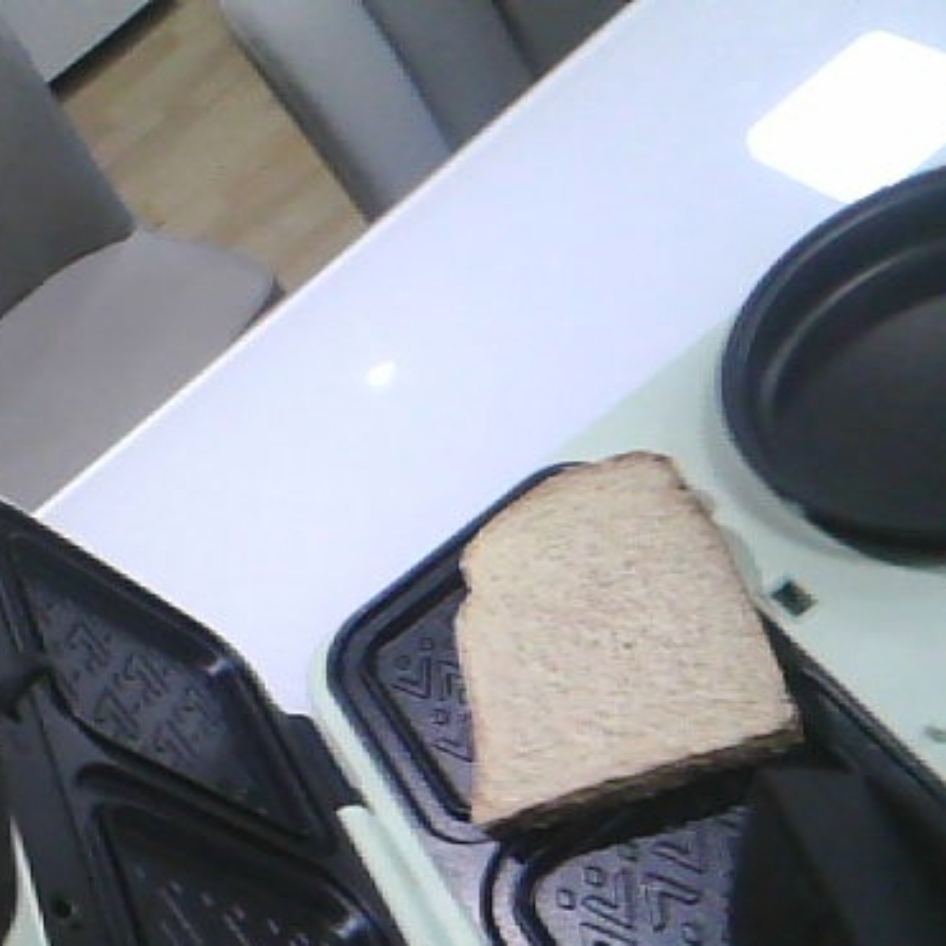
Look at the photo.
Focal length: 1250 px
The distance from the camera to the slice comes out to 16.5 inches.
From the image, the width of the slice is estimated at 4.0 inches.
